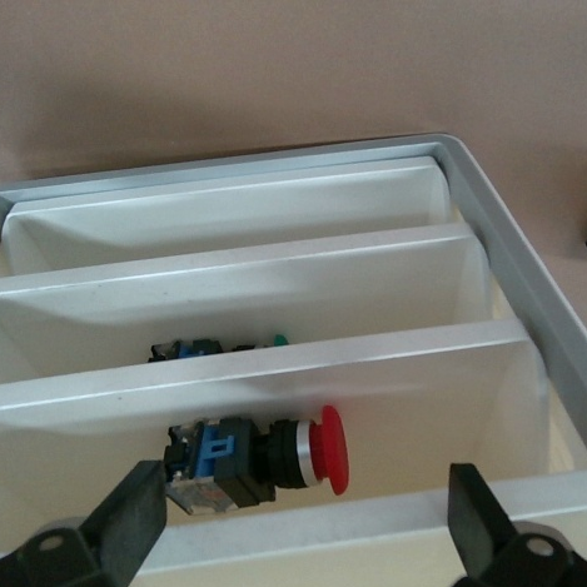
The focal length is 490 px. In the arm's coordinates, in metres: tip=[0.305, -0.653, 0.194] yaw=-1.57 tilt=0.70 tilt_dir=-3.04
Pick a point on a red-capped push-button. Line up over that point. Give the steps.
Red-capped push-button: at (262, 454)
Where the gripper would land: (307, 489)
Error right in the image ~ -0.019 m
Error up in the image ~ -0.032 m (measured parallel to the ground, though from here the point appears above the landing spot)
Image right, in the arm's axes = (cos(yaw), sin(yaw)) = (cos(-1.57), sin(-1.57)) = (0.001, -1.000)
Image up, in the arm's axes = (-sin(yaw), cos(yaw)) = (1.000, 0.001)
Move = error right * image right + error up * image up = -0.019 * (0.001, -1.000) + (-0.032) * (1.000, 0.001) = (-0.032, 0.019) m
Goal = tip + move = (0.305, -0.653) + (-0.032, 0.019) = (0.273, -0.634) m
Distance to move = sqrt((-0.032)**2 + 0.019**2) = 0.037 m
Lined up already (within 0.02 m)? 0.037 >= 0.02, so no
